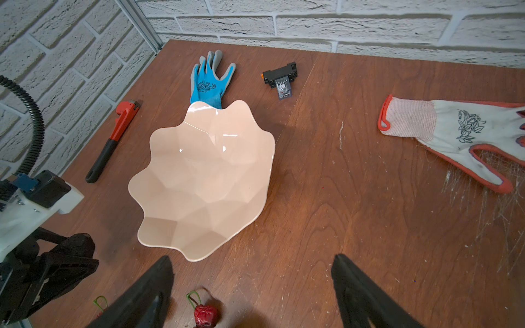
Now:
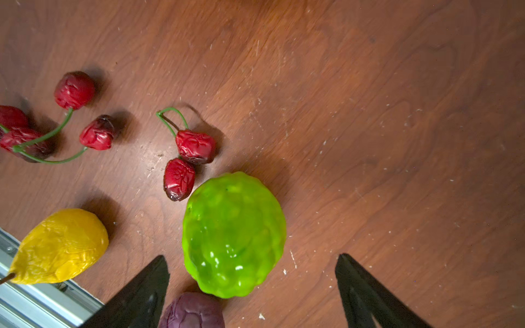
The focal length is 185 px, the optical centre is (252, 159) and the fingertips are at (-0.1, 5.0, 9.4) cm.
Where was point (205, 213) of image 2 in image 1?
out of view
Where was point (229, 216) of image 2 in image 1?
out of view
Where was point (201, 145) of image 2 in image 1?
[207, 314]
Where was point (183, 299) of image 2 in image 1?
out of view
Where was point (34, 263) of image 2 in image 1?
out of view
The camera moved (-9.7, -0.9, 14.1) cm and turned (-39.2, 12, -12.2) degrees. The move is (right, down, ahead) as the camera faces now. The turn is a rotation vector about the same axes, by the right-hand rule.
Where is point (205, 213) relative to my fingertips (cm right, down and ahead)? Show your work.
In image 1: out of view, so can't triangulate
Estimated depth ≈ 11.3 cm
Right of the camera ≈ -2.9 cm
Down from the camera ≈ 3.1 cm
Offset = (right, down, depth) - fingertips = (-2.9, 3.1, 11.3) - (-0.1, 5.0, 9.4) = (-2.8, -1.9, 1.9) cm
Would the fingertips close on that exact spot? no
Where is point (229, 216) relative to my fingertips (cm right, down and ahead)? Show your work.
In image 1: out of view, so can't triangulate
Estimated depth ≈ 10.9 cm
Right of the camera ≈ -1.4 cm
Down from the camera ≈ 3.1 cm
Offset = (right, down, depth) - fingertips = (-1.4, 3.1, 10.9) - (-0.1, 5.0, 9.4) = (-1.3, -1.9, 1.5) cm
Would the fingertips close on that exact spot? no
